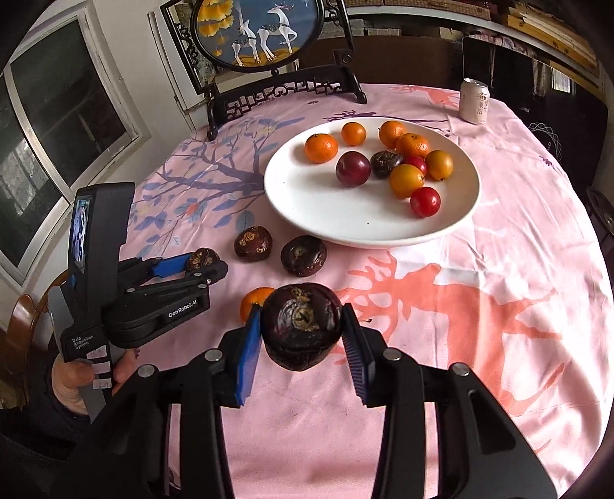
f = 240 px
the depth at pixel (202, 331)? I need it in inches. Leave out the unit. 7.9
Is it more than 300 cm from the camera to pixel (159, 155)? nope
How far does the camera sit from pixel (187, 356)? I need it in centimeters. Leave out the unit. 18.5
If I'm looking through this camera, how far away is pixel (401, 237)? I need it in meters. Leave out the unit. 0.206
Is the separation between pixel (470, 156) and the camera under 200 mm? nope
